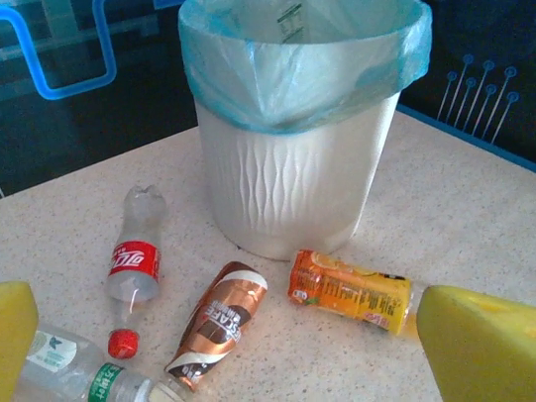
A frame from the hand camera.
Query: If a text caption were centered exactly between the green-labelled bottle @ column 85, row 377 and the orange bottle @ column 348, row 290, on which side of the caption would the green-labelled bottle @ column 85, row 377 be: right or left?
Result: left
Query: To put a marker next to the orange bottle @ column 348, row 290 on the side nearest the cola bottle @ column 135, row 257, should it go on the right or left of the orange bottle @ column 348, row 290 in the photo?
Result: left
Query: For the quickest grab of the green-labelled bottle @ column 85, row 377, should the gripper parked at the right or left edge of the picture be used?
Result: left
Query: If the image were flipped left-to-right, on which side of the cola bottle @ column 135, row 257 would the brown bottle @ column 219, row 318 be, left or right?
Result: left
